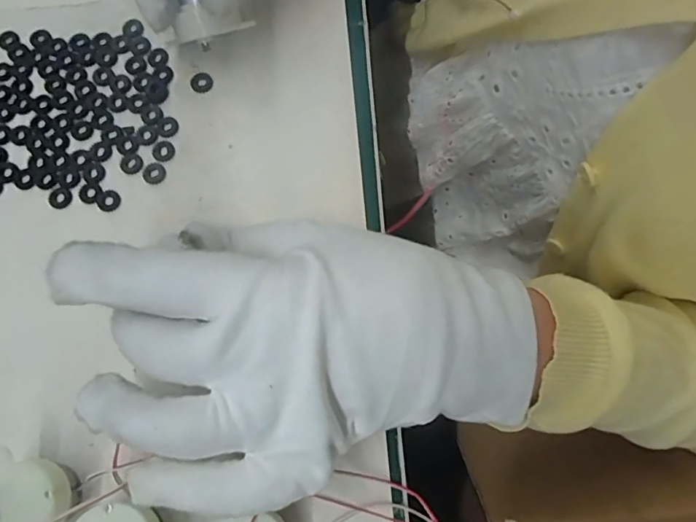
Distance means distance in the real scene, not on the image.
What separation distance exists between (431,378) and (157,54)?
21.0cm

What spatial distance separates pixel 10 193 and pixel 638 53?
0.286 meters

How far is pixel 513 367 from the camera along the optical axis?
188mm

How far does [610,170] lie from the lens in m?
0.226

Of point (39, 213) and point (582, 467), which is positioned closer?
point (39, 213)

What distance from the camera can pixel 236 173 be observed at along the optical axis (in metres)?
0.243

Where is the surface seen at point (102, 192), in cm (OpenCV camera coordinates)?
(-11.7, -3.3, 24.3)

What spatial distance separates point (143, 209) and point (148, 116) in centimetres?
4.8

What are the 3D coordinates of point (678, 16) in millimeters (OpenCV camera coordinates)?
(118, -87, 181)

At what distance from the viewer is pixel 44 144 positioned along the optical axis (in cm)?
25.0

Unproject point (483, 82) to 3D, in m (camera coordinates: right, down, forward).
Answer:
(0.075, -0.098, 0.280)

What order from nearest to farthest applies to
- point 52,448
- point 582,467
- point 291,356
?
point 291,356, point 52,448, point 582,467

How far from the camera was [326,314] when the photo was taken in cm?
16.6

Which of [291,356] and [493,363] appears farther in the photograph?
[493,363]

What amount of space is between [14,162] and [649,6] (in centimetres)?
28.4

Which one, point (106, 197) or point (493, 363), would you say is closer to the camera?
point (493, 363)

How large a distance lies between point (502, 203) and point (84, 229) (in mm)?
242

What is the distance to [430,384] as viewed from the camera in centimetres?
18.2

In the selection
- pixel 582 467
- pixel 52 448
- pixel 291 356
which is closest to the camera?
pixel 291 356

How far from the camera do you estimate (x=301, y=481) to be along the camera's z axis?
0.570ft

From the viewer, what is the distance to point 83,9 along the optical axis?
269 millimetres

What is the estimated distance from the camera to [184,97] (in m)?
0.254

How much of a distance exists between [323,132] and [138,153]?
9.1 cm
